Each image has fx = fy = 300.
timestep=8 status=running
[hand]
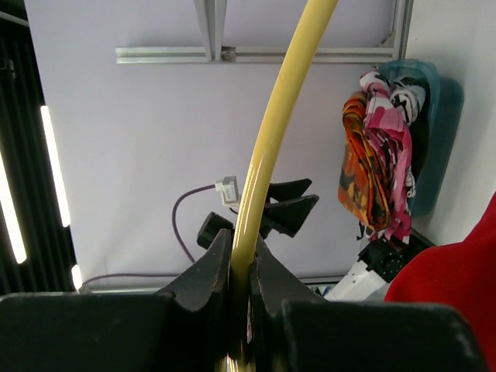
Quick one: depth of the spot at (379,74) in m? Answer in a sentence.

I'd say 0.688 metres.

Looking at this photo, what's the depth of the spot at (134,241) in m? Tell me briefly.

0.932 metres or so.

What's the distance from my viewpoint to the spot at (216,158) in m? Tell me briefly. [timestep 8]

Close to 0.864 metres.

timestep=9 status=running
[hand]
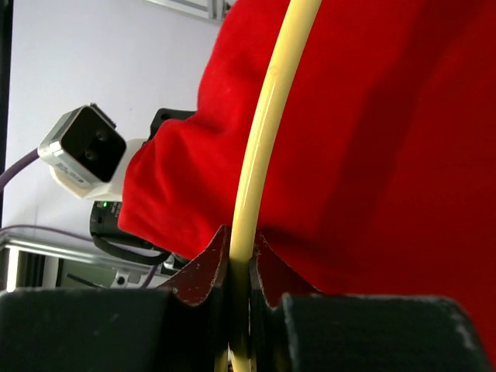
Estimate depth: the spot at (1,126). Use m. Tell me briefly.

Around 2.046 metres.

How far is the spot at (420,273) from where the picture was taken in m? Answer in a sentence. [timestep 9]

The spot at (420,273) sits about 0.130 metres away.

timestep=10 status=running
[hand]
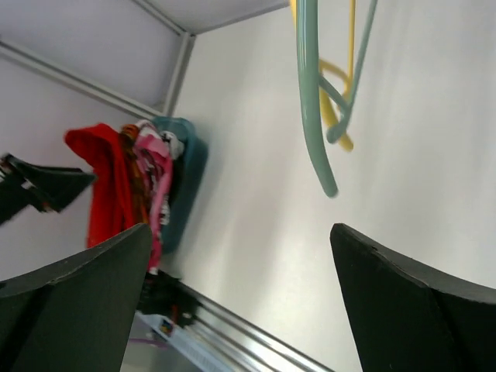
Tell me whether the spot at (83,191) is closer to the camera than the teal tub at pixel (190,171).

Yes

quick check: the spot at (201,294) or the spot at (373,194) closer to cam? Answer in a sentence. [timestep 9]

The spot at (201,294) is closest.

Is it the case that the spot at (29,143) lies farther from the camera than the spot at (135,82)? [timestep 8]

Yes

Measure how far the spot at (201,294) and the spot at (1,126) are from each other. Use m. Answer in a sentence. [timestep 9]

That's roughly 2.625 metres.

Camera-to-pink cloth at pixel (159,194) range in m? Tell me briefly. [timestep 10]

Maybe 0.622 metres.

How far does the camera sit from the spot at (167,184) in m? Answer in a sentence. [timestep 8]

It's 0.878 metres away.

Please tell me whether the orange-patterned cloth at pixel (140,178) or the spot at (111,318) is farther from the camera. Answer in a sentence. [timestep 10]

The orange-patterned cloth at pixel (140,178) is farther.

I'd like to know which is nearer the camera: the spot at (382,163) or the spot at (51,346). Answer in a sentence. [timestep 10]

It looks like the spot at (51,346) is nearer.

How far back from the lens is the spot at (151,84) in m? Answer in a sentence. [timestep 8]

I'd say 0.777 metres.

